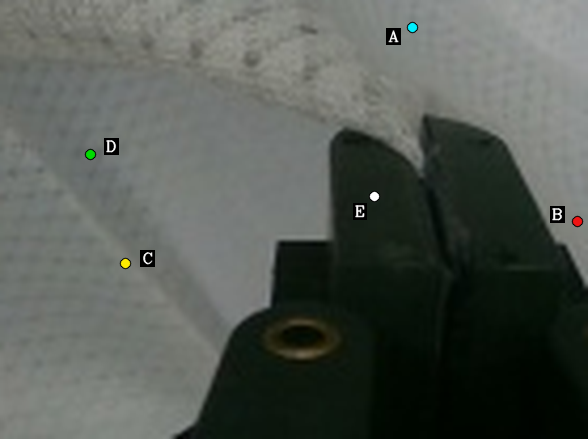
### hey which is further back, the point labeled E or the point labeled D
The point labeled D.

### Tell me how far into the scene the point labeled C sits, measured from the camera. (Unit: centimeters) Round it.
Approximately 25 centimetres.

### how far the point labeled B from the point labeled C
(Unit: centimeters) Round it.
Approximately 13 centimetres.

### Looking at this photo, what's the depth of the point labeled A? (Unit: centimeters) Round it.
Approximately 27 centimetres.

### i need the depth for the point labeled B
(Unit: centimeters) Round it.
Approximately 26 centimetres.

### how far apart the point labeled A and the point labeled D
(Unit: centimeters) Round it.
Approximately 10 centimetres.

